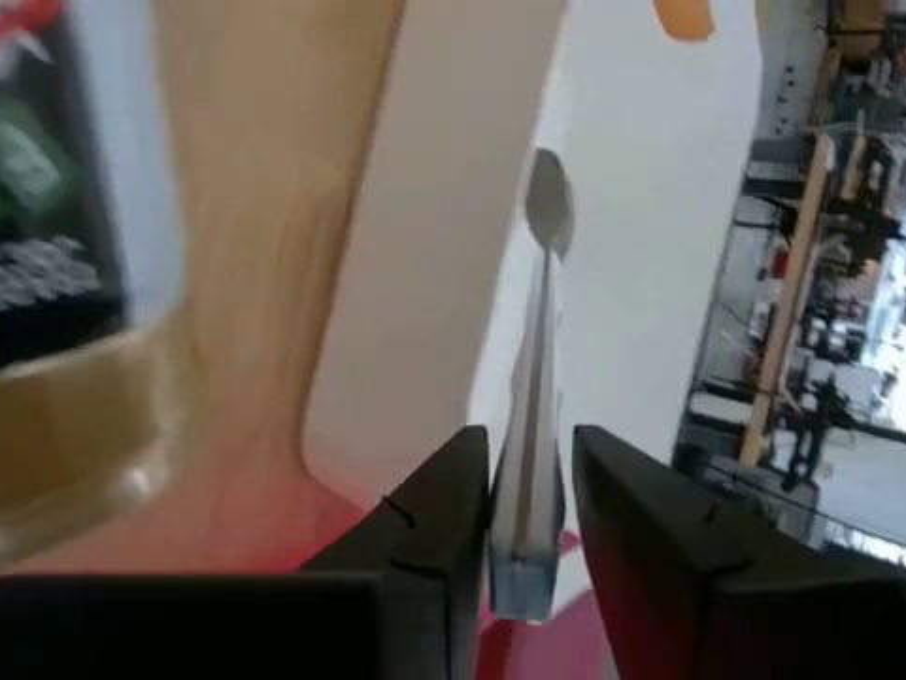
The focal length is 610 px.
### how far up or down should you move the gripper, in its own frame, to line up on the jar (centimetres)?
3.0 cm up

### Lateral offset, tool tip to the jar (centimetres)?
5.5 cm left

